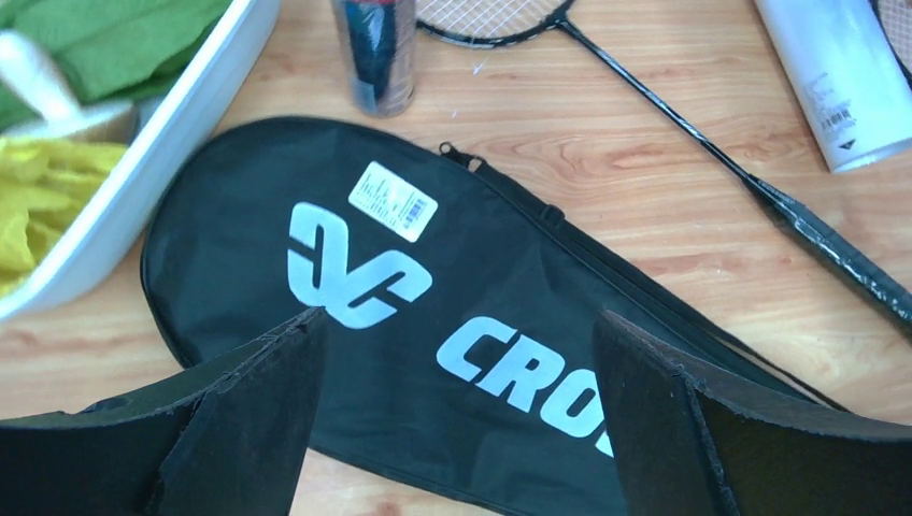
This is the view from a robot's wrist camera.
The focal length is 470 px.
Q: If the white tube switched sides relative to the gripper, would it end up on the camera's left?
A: yes
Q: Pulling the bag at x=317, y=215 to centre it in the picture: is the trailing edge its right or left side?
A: left
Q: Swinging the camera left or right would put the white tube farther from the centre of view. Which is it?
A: left
